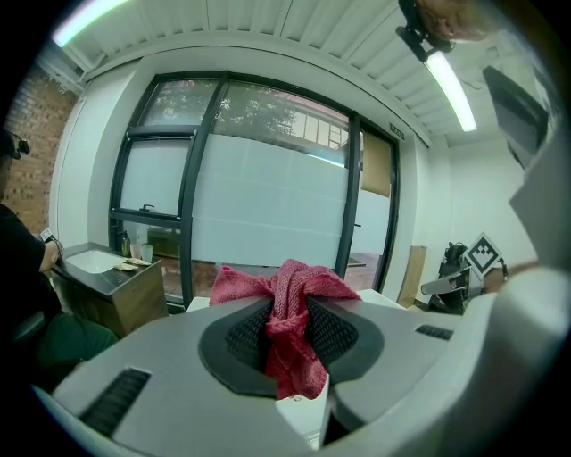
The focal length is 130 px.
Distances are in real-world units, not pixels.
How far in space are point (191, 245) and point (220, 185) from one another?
62.3 centimetres

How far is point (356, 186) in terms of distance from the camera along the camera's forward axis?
1.39m

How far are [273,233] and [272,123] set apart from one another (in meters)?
1.11

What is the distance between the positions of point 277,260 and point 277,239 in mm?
207

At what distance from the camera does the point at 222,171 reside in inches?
43.22

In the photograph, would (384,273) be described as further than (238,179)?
Yes

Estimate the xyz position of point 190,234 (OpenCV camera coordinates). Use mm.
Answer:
(-868, 62, 1065)

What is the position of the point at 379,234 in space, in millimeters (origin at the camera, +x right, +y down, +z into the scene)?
(1255, 92, 1612)

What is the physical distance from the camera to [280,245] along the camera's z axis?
1.30m

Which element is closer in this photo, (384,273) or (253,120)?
(253,120)

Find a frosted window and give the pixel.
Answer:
(260, 214)

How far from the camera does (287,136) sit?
3.965ft

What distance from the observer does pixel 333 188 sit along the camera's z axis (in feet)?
4.54

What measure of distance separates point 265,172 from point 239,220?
1.660ft

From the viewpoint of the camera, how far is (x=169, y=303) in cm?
102.3

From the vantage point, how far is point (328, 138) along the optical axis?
4.336ft

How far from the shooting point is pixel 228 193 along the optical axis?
3.716ft
